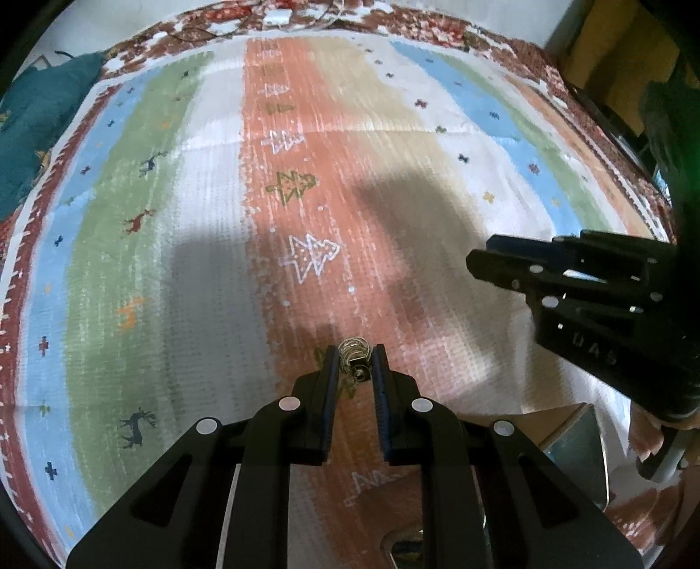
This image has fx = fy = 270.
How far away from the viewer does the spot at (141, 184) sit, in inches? 7.3 inches
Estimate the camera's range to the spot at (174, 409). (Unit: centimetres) 12.6 centimetres
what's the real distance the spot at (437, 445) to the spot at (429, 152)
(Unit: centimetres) 27.8 centimetres
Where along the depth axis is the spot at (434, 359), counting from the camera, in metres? 0.171 metres
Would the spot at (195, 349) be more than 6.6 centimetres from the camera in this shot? Yes
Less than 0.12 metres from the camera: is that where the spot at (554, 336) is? Yes
